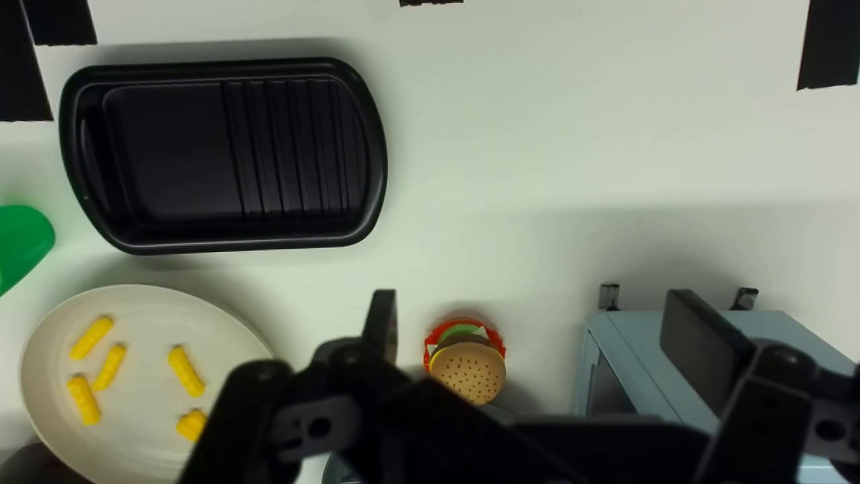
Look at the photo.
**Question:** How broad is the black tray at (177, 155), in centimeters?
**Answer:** around 15.5cm

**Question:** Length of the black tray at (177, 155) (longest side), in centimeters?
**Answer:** around 25.6cm

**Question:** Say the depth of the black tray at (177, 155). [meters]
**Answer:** around 0.417m

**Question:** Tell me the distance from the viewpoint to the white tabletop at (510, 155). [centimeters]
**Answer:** around 42.3cm

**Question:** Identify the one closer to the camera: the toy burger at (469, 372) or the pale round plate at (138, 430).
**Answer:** the toy burger

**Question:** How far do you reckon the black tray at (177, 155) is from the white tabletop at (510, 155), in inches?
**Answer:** around 11.1in

